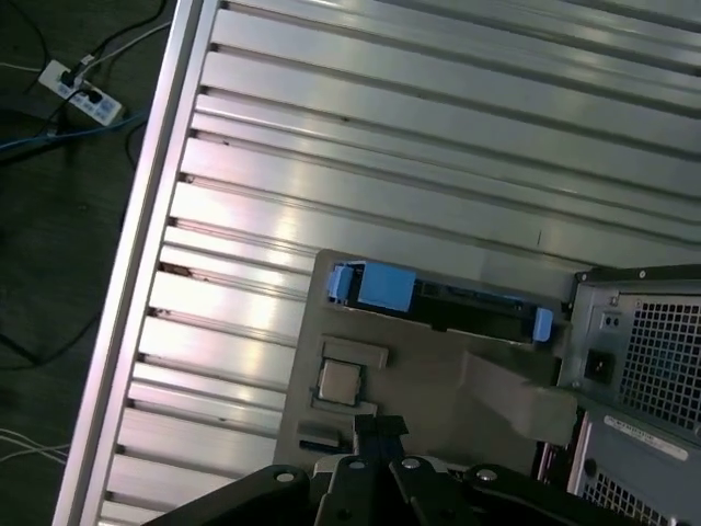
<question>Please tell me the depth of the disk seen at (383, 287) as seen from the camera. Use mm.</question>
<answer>219mm</answer>
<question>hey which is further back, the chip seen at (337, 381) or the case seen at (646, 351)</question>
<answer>The chip</answer>
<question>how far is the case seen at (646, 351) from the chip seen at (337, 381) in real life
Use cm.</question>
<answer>22.6cm</answer>
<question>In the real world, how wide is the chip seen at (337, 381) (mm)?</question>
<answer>33mm</answer>
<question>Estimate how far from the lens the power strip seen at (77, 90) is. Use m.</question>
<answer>1.176m</answer>
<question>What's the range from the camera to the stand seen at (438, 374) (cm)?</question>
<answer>37.0cm</answer>
